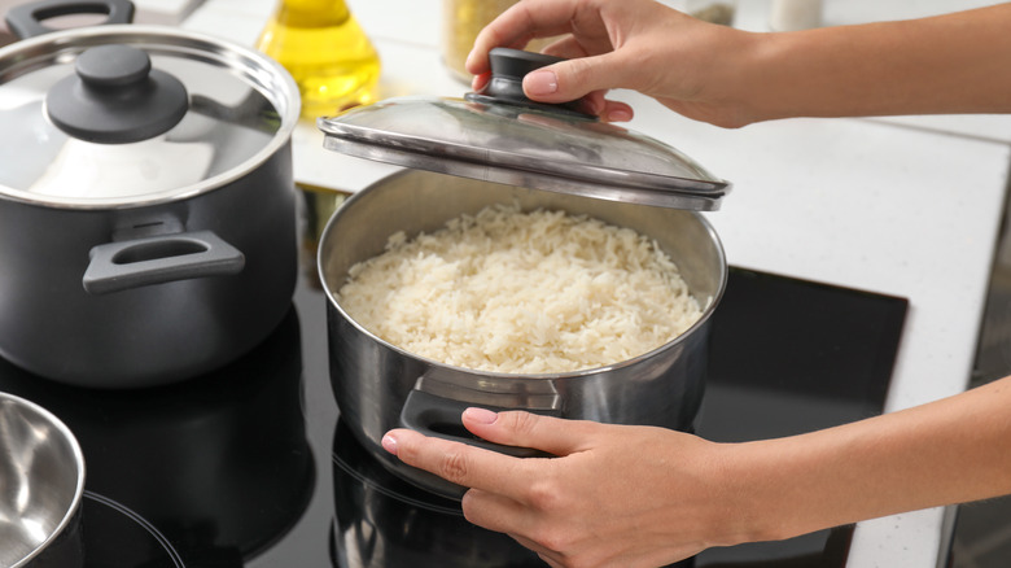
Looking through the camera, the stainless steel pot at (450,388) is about 75.3 cm away.
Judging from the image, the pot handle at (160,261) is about 7.7 cm long.
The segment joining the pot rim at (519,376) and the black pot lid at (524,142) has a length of 11.3 cm.
